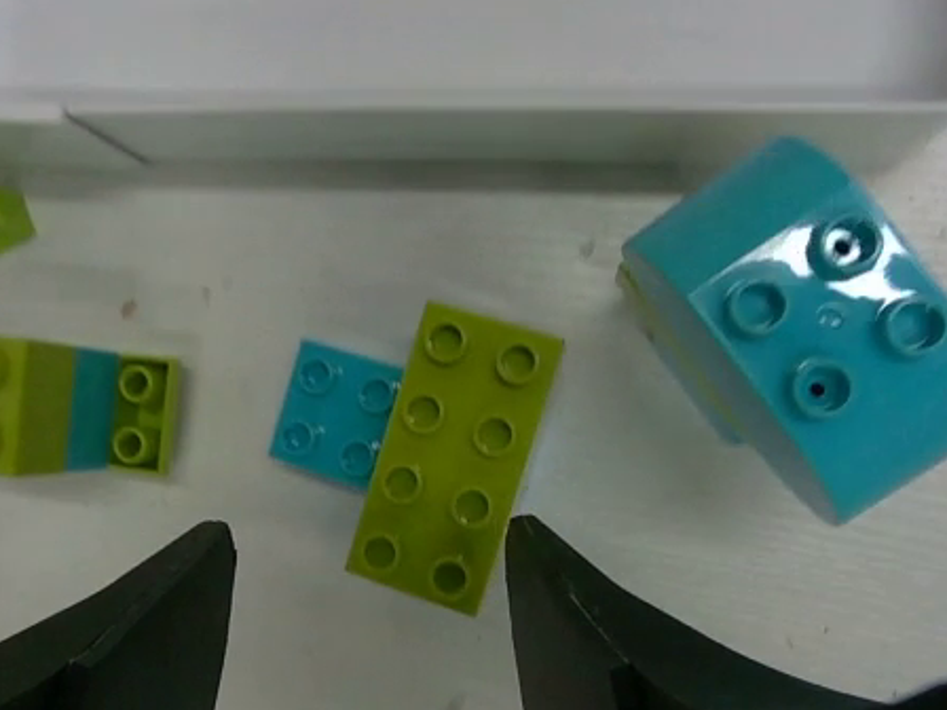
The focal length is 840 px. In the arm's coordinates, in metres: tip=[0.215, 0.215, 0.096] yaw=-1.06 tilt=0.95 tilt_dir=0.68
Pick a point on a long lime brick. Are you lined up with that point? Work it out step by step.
Long lime brick: at (447, 455)
Where the gripper would land if lowered straight down: (412, 525)
Gap right in the image: about 0.008 m
Gap up in the image: about 0.015 m
Image right, in the arm's axes = (cos(yaw), sin(yaw)) = (cos(-1.06), sin(-1.06)) = (0.489, -0.872)
Image up, in the arm's axes = (-sin(yaw), cos(yaw)) = (0.872, 0.489)
Move = gap right * image right + gap up * image up = 0.008 * (0.489, -0.872) + 0.015 * (0.872, 0.489) = (0.017, 0.000) m
New position = tip + move = (0.215, 0.215) + (0.017, 0.000) = (0.232, 0.215) m
Length of the move = sqrt(0.017^2 + 0.000^2) = 0.017 m
Lined up (within 0.02 m)? 0.017 < 0.02, so yes
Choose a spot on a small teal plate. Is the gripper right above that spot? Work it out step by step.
Small teal plate: at (337, 408)
Where the gripper would land if lowered straight down: (412, 525)
Gap right in the image: about -0.022 m
Gap up in the image: about 0.027 m
Image right, in the arm's axes = (cos(yaw), sin(yaw)) = (cos(-1.06), sin(-1.06)) = (0.489, -0.872)
Image up, in the arm's axes = (-sin(yaw), cos(yaw)) = (0.872, 0.489)
Move = gap right * image right + gap up * image up = -0.022 * (0.489, -0.872) + 0.027 * (0.872, 0.489) = (0.013, 0.032) m
New position = tip + move = (0.215, 0.215) + (0.013, 0.032) = (0.228, 0.247) m
Length of the move = sqrt(0.013^2 + 0.032^2) = 0.035 m
Lined up (within 0.02 m)? 0.035 >= 0.02, so no
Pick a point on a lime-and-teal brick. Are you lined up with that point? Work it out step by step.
Lime-and-teal brick: at (34, 406)
Where the gripper would land if lowered straight down: (412, 525)
Gap right in the image: about -0.083 m
Gap up in the image: about 0.027 m
Image right, in the arm's axes = (cos(yaw), sin(yaw)) = (cos(-1.06), sin(-1.06)) = (0.489, -0.872)
Image up, in the arm's axes = (-sin(yaw), cos(yaw)) = (0.872, 0.489)
Move = gap right * image right + gap up * image up = -0.083 * (0.489, -0.872) + 0.027 * (0.872, 0.489) = (-0.017, 0.086) m
New position = tip + move = (0.215, 0.215) + (-0.017, 0.086) = (0.198, 0.301) m
Length of the move = sqrt((-0.017)^2 + 0.086^2) = 0.088 m
Lined up (within 0.02 m)? 0.088 >= 0.02, so no
